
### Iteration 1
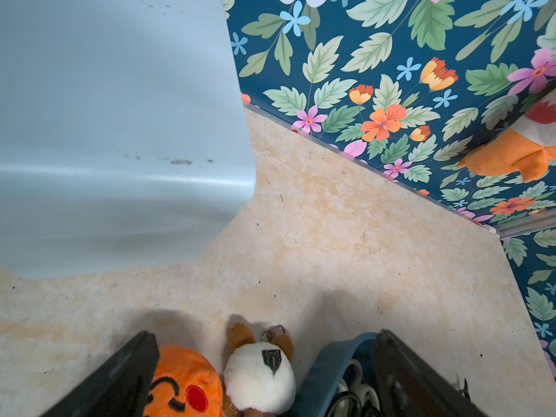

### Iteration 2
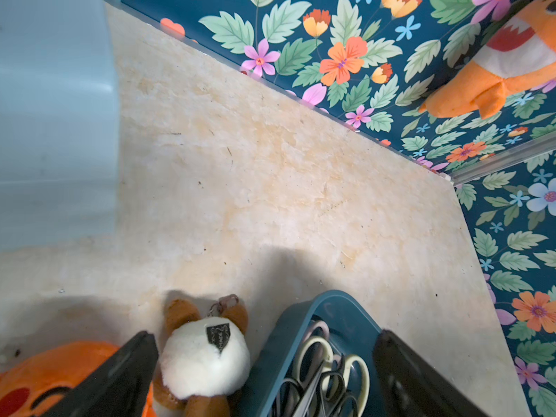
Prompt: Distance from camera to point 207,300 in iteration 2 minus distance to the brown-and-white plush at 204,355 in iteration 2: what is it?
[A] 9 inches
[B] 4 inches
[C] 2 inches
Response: C

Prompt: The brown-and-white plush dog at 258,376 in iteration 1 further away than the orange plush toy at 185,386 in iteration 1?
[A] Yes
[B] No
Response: A

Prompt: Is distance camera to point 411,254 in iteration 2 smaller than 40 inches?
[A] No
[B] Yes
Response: B

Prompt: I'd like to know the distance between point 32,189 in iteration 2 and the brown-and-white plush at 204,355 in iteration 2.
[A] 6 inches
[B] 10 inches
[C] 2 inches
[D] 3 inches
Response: A

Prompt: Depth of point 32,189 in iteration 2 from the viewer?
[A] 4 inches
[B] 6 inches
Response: A

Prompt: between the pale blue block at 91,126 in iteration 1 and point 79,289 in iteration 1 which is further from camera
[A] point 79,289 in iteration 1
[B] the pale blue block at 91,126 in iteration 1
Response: A

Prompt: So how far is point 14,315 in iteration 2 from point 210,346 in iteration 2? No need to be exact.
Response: 5 inches

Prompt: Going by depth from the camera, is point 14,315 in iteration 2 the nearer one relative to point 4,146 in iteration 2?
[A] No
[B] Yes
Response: A

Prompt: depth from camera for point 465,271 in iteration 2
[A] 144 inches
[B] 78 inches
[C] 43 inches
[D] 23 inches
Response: D

